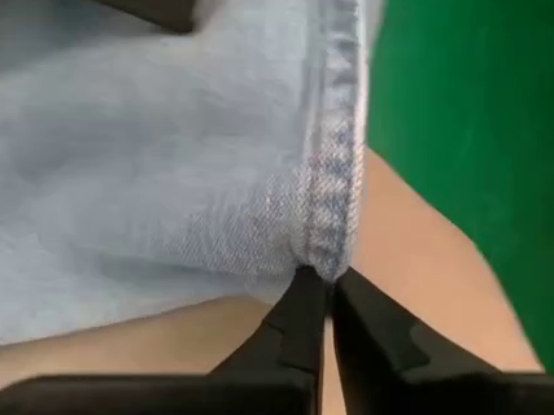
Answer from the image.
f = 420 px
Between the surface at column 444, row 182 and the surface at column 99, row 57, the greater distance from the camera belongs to the surface at column 444, row 182.
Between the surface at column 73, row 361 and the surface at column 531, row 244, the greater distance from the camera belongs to the surface at column 531, row 244.
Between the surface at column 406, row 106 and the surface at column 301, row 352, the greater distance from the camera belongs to the surface at column 406, row 106.
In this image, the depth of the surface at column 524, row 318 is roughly 22.2 centimetres.
